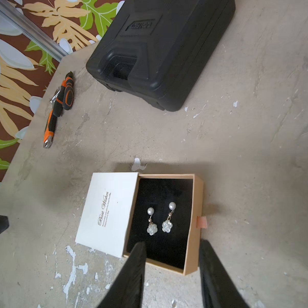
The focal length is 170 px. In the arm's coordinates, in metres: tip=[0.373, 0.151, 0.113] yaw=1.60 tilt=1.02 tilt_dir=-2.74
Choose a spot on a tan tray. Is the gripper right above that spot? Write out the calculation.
Tan tray: pixel (194, 226)
Where the gripper would land: (223, 249)
Offset right in the image ~ -0.018 m
Offset up in the image ~ 0.019 m
Image right, in the arm's axes = (cos(yaw), sin(yaw)) = (cos(1.60), sin(1.60)) = (-0.029, 1.000)
Image up, in the arm's axes = (-sin(yaw), cos(yaw)) = (-1.000, -0.029)
Move = offset right * image right + offset up * image up = -0.018 * (-0.029, 1.000) + 0.019 * (-1.000, -0.029) = (-0.018, -0.019) m
New position = tip + move = (0.373, 0.151) + (-0.018, -0.019) = (0.355, 0.132) m
Length of the move = sqrt((-0.018)**2 + (-0.019)**2) = 0.026 m
Lined up (within 0.02 m)? 0.026 >= 0.02, so no
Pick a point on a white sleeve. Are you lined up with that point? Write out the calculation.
White sleeve: pixel (106, 213)
Where the gripper would land: (223, 249)
Offset right in the image ~ -0.134 m
Offset up in the image ~ 0.036 m
Image right, in the arm's axes = (cos(yaw), sin(yaw)) = (cos(1.60), sin(1.60)) = (-0.029, 1.000)
Image up, in the arm's axes = (-sin(yaw), cos(yaw)) = (-1.000, -0.029)
Move = offset right * image right + offset up * image up = -0.134 * (-0.029, 1.000) + 0.036 * (-1.000, -0.029) = (-0.032, -0.135) m
New position = tip + move = (0.373, 0.151) + (-0.032, -0.135) = (0.341, 0.016) m
Length of the move = sqrt((-0.032)**2 + (-0.135)**2) = 0.139 m
Lined up (within 0.02 m)? 0.139 >= 0.02, so no
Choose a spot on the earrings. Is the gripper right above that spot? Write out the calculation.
Earrings: pixel (168, 227)
Where the gripper would land: (223, 249)
Offset right in the image ~ -0.049 m
Offset up in the image ~ 0.018 m
Image right, in the arm's axes = (cos(yaw), sin(yaw)) = (cos(1.60), sin(1.60)) = (-0.029, 1.000)
Image up, in the arm's axes = (-sin(yaw), cos(yaw)) = (-1.000, -0.029)
Move = offset right * image right + offset up * image up = -0.049 * (-0.029, 1.000) + 0.018 * (-1.000, -0.029) = (-0.017, -0.050) m
New position = tip + move = (0.373, 0.151) + (-0.017, -0.050) = (0.356, 0.101) m
Length of the move = sqrt((-0.017)**2 + (-0.050)**2) = 0.053 m
Lined up (within 0.02 m)? 0.053 >= 0.02, so no
